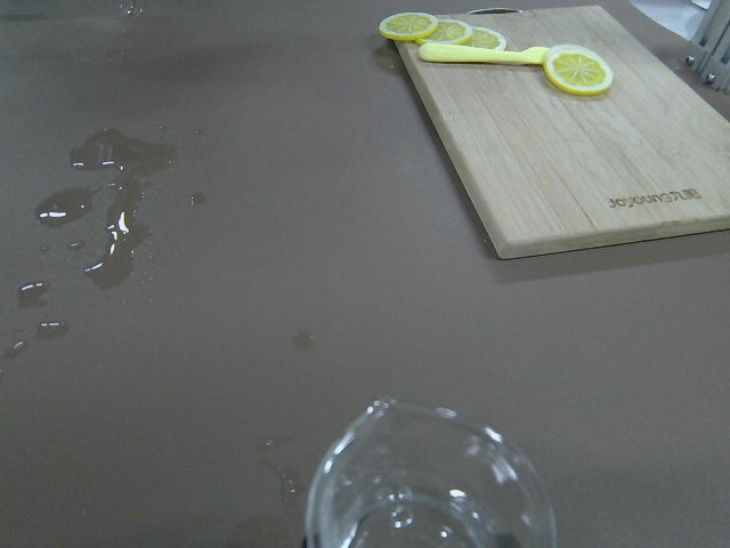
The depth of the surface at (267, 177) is 400 mm.
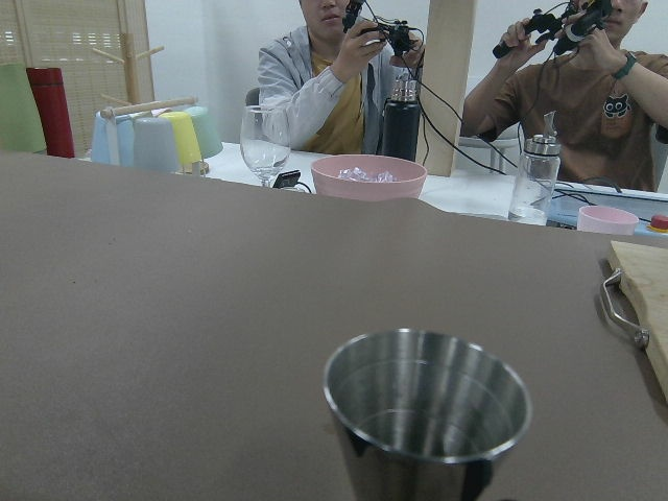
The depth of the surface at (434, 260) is 460 mm.
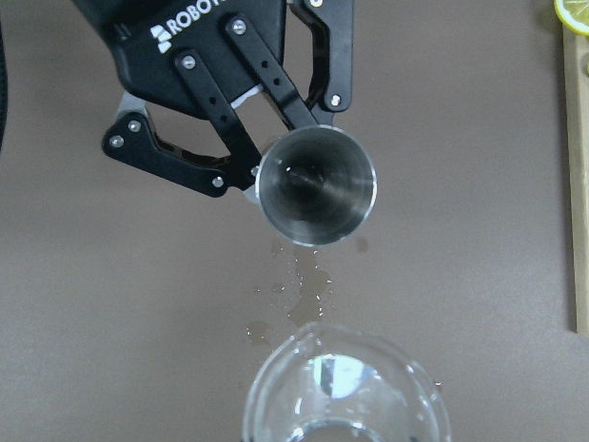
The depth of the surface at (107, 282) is 379 mm.
